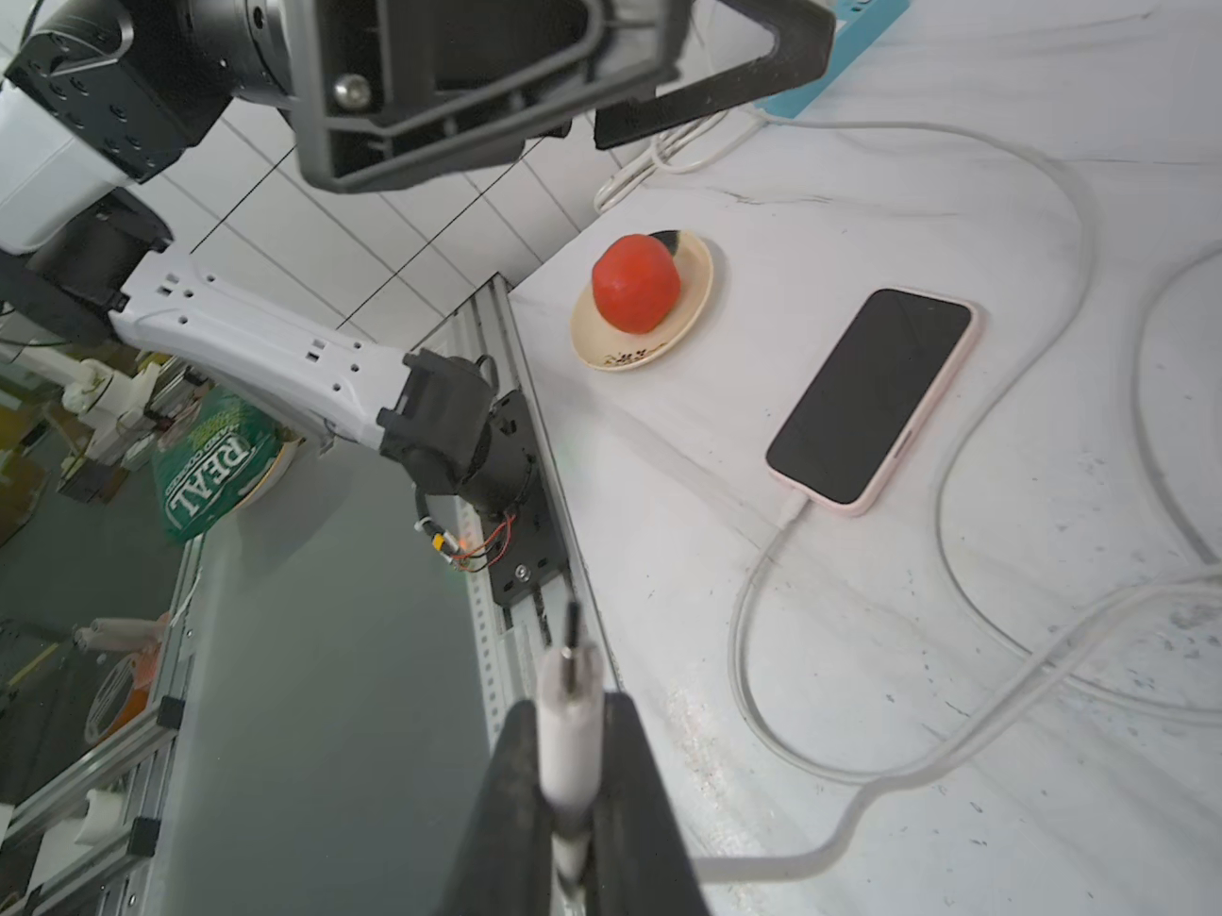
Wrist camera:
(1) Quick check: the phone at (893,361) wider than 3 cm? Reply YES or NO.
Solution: YES.
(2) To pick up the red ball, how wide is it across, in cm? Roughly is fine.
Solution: 7 cm.
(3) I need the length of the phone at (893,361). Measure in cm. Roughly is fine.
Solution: 15 cm.
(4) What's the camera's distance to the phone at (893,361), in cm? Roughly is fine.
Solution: 42 cm.
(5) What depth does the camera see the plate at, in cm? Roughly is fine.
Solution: 59 cm.
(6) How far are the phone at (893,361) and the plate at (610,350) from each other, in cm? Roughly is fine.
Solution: 25 cm.
